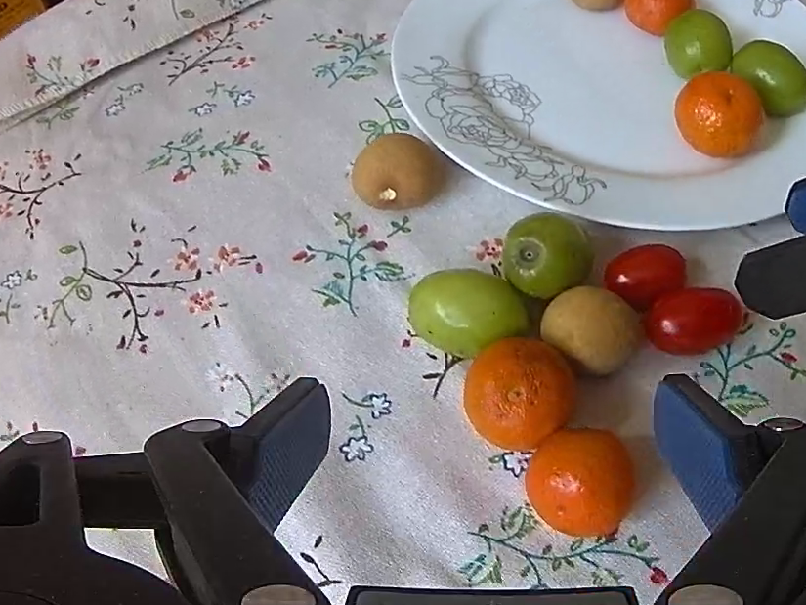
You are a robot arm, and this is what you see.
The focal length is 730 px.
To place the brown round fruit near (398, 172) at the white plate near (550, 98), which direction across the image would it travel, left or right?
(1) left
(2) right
(2)

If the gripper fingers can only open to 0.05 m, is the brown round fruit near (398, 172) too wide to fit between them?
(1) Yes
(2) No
(2)

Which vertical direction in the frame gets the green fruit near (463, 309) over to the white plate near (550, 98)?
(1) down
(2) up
(2)

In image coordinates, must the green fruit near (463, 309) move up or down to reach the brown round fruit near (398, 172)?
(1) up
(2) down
(1)

